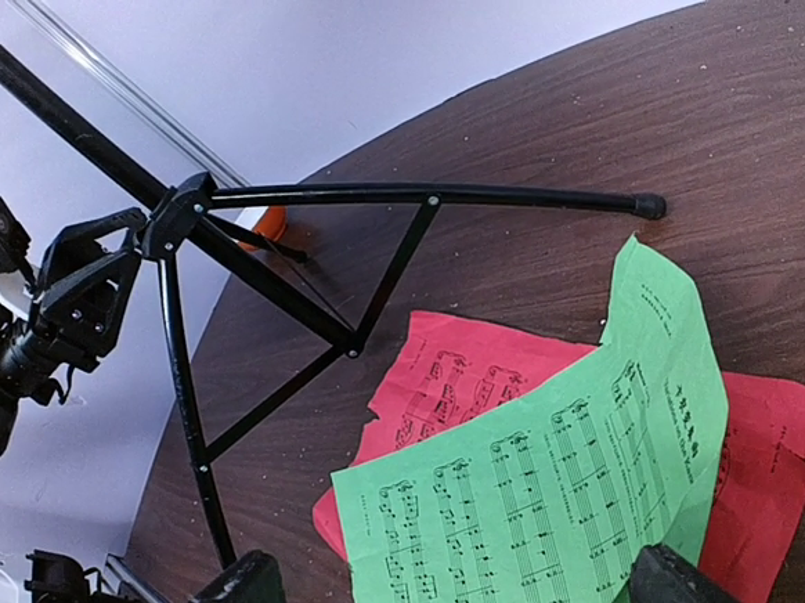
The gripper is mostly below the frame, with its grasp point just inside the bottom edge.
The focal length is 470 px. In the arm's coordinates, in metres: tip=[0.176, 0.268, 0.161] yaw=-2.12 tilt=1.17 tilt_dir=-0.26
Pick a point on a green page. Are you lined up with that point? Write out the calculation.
Green page: pixel (495, 533)
Spot straight below the gripper: (632, 599)
Offset right in the image ≈ -0.074 m
Offset up in the image ≈ 0.051 m
Image right, in the arm's axes = (cos(yaw), sin(yaw)) = (cos(-2.12), sin(-2.12)) = (-0.522, -0.853)
Image up, in the arm's axes = (-sin(yaw), cos(yaw)) = (0.853, -0.522)
Move = offset right × image right + offset up × image up = -0.074 × (-0.522, -0.853) + 0.051 × (0.853, -0.522) = (0.082, 0.036) m
Goal = tip + move = (0.176, 0.268) + (0.082, 0.036) = (0.258, 0.304) m
Length of the move = √(0.082² + 0.036²) = 0.090 m
Lined up (within 0.02 m)? 0.090 ≥ 0.02, so no
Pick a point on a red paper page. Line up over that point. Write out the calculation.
Red paper page: pixel (459, 367)
Spot straight below the gripper: (632, 599)
Offset right in the image ≈ -0.090 m
Offset up in the image ≈ 0.171 m
Image right, in the arm's axes = (cos(yaw), sin(yaw)) = (cos(-2.12), sin(-2.12)) = (-0.522, -0.853)
Image up, in the arm's axes = (-sin(yaw), cos(yaw)) = (0.853, -0.522)
Move = offset right × image right + offset up × image up = -0.090 × (-0.522, -0.853) + 0.171 × (0.853, -0.522) = (0.193, -0.012) m
Goal = tip + move = (0.176, 0.268) + (0.193, -0.012) = (0.369, 0.256) m
Length of the move = √(0.193² + (-0.012)²) = 0.193 m
Already lined up (within 0.02 m)? 0.193 ≥ 0.02, so no
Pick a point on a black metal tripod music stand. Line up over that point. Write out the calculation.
Black metal tripod music stand: pixel (180, 208)
Spot straight below the gripper: (632, 599)
Offset right in the image ≈ -0.162 m
Offset up in the image ≈ 0.205 m
Image right, in the arm's axes = (cos(yaw), sin(yaw)) = (cos(-2.12), sin(-2.12)) = (-0.522, -0.853)
Image up, in the arm's axes = (-sin(yaw), cos(yaw)) = (0.853, -0.522)
Move = offset right × image right + offset up × image up = -0.162 × (-0.522, -0.853) + 0.205 × (0.853, -0.522) = (0.259, 0.031) m
Goal = tip + move = (0.176, 0.268) + (0.259, 0.031) = (0.435, 0.299) m
Length of the move = √(0.259² + 0.031²) = 0.261 m
Already lined up (within 0.02 m)? 0.261 ≥ 0.02, so no
